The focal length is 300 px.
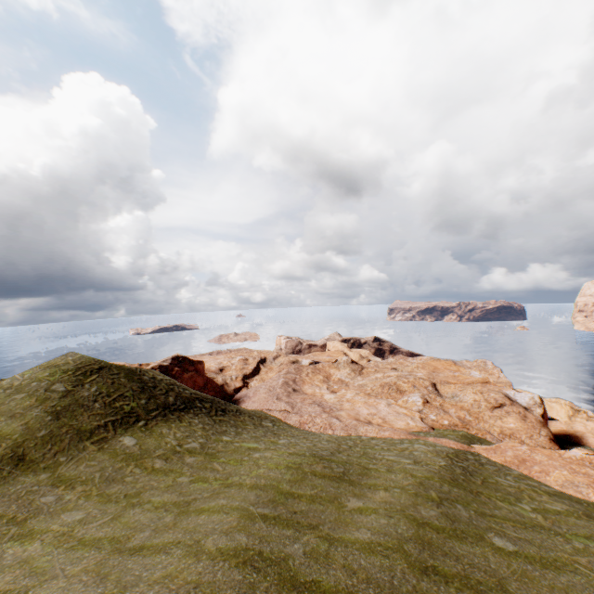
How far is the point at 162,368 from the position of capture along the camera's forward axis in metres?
39.7

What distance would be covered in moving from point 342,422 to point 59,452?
79.9 feet

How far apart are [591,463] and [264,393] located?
39.5 m

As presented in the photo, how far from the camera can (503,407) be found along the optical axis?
123 ft

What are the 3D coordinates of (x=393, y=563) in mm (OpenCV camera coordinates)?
(2969, 8247, 9180)

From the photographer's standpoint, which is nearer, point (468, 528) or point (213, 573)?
point (213, 573)

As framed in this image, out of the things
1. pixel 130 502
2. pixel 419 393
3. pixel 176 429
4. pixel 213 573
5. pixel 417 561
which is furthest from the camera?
pixel 419 393

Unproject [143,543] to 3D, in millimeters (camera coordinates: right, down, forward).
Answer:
(-5160, 8277, 9977)

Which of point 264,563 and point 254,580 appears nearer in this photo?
point 254,580

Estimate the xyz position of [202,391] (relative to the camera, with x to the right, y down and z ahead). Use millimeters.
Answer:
(-14868, 14868, 46875)

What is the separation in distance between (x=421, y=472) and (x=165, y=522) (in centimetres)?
1472

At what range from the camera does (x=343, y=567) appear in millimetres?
8633

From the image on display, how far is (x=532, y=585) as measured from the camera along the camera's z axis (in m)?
9.43

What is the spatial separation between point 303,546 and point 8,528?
12.3 meters

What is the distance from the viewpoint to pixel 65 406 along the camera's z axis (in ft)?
68.2

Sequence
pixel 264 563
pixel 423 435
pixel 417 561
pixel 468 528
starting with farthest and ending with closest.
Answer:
pixel 423 435, pixel 468 528, pixel 417 561, pixel 264 563

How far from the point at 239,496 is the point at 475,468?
17634mm

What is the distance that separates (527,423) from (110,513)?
138ft

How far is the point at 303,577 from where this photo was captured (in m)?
7.80

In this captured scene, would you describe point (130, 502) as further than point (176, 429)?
No

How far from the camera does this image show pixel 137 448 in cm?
1912

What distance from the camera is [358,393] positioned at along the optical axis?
4291 centimetres

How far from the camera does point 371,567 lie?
888cm
